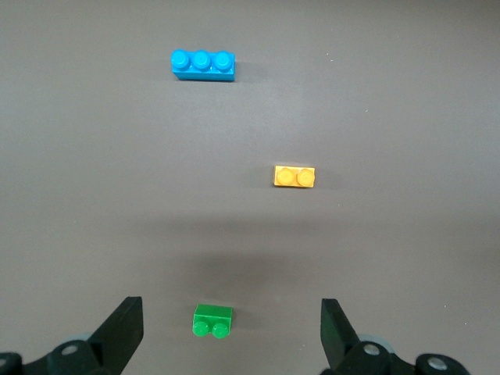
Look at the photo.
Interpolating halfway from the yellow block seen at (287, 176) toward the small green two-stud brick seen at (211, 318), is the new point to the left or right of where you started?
left
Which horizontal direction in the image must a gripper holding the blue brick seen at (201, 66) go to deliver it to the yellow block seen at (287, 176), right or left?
right
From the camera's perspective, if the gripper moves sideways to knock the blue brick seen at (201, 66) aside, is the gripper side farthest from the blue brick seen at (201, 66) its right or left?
right
